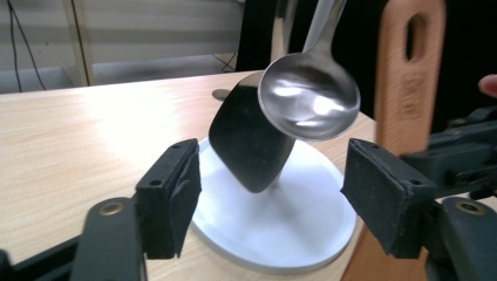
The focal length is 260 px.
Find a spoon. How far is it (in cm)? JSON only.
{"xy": [310, 98], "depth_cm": 18.4}
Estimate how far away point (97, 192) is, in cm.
25.8
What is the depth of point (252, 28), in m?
1.306
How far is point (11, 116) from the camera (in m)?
0.320
